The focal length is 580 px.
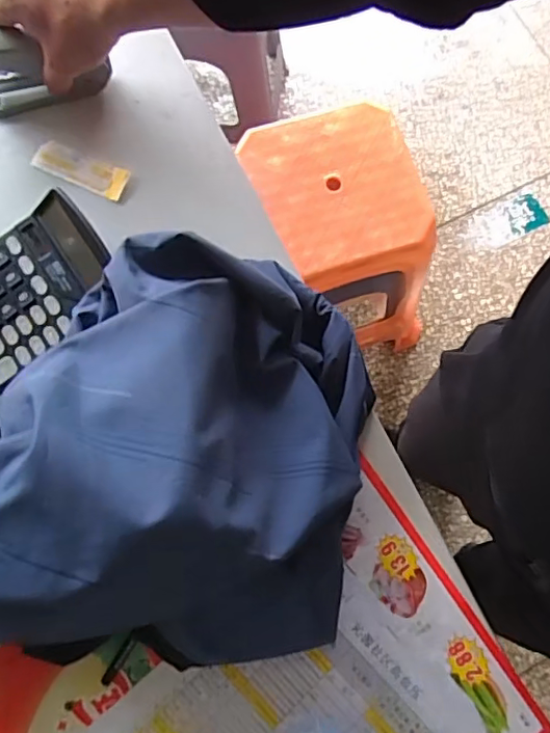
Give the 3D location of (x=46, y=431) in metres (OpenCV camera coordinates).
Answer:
(-0.122, 0.035, 0.317)

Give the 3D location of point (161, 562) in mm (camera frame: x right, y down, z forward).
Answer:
(-60, 105, 313)

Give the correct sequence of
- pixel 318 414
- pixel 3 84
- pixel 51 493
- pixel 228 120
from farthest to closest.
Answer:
pixel 228 120 → pixel 3 84 → pixel 318 414 → pixel 51 493

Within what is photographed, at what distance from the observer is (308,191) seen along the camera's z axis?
3.046 feet

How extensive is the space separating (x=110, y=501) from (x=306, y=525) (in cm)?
12.4

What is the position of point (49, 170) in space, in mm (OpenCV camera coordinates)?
(-202, -177, 537)

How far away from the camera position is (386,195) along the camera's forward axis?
91.5cm

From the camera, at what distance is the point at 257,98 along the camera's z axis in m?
1.484

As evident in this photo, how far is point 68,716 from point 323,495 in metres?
0.257

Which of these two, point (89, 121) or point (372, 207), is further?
point (372, 207)

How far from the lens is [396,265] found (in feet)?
3.120

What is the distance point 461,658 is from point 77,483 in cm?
31.6

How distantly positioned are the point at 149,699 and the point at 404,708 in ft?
0.621

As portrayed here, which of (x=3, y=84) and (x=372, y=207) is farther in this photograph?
(x=372, y=207)

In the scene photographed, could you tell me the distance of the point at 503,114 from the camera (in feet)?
4.851

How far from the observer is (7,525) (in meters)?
0.299

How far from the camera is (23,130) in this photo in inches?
21.51

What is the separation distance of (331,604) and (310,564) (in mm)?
46

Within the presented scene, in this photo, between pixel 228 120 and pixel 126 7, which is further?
pixel 228 120

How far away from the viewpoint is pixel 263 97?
1485mm

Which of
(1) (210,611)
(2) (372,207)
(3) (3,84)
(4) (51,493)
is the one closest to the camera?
(4) (51,493)

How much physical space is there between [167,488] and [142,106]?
39.2cm

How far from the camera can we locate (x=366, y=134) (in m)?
0.956
